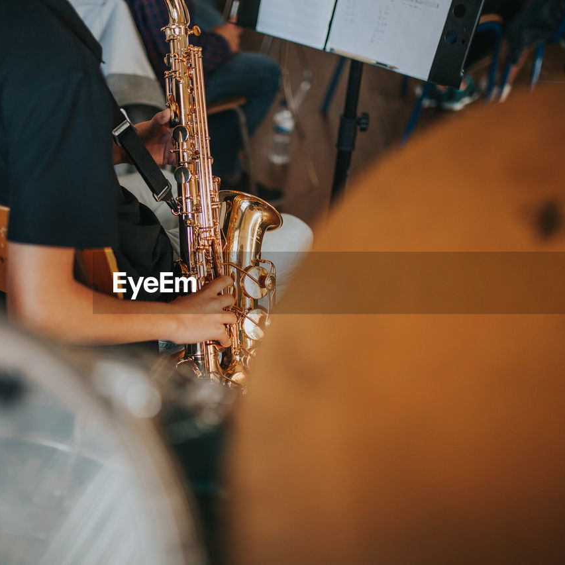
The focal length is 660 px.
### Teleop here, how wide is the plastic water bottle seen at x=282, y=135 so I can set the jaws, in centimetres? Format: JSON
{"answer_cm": 7}

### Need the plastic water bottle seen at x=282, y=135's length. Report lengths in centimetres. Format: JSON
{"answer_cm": 22}

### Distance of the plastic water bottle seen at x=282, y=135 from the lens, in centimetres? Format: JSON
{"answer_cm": 234}

